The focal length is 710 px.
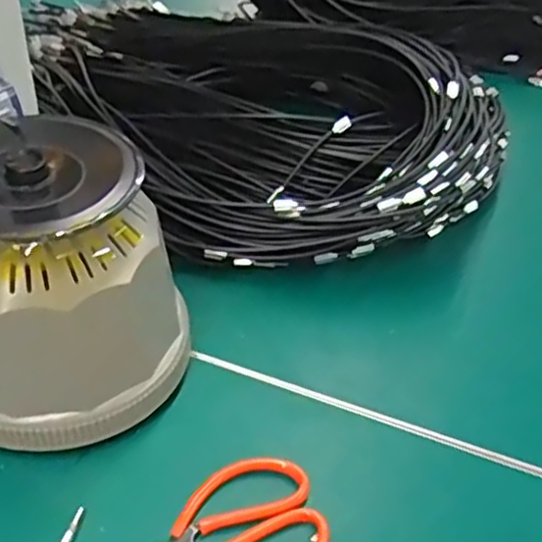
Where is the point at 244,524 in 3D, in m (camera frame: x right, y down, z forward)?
(-0.015, 0.140, 0.381)

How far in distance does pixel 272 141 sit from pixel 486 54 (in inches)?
15.50

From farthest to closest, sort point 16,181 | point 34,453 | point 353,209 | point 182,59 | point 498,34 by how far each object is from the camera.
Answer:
point 498,34, point 182,59, point 353,209, point 34,453, point 16,181

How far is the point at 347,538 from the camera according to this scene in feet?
1.243

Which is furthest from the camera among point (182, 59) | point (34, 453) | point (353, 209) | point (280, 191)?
point (182, 59)

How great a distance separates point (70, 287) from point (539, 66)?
700mm

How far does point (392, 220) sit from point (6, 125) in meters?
0.265

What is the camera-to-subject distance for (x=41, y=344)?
1.217ft

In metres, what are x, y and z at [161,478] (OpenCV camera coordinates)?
(-0.064, 0.122, 0.407)

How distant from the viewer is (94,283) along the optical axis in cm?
36.5

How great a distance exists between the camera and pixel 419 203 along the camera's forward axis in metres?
0.512

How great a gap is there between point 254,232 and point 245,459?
0.176m

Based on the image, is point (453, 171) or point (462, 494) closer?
point (462, 494)

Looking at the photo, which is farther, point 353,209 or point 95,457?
point 353,209

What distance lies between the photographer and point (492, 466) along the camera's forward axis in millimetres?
420

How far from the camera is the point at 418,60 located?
590 mm

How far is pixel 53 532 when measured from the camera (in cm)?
36.8

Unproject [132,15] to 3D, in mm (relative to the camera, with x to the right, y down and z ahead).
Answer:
(-143, -263, 752)

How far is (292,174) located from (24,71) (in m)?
0.212

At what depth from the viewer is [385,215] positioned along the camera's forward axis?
511mm

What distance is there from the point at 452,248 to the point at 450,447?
0.741 feet

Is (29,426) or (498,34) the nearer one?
(29,426)

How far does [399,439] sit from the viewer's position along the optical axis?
43.1 cm
